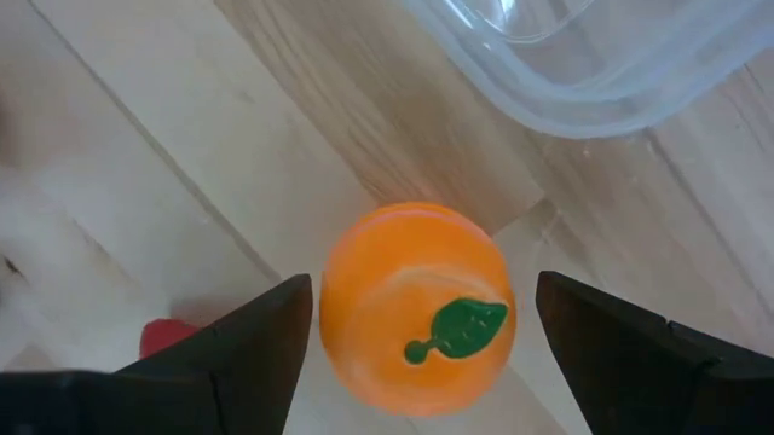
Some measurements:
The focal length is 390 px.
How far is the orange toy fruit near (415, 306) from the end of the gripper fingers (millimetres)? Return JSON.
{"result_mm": 22}
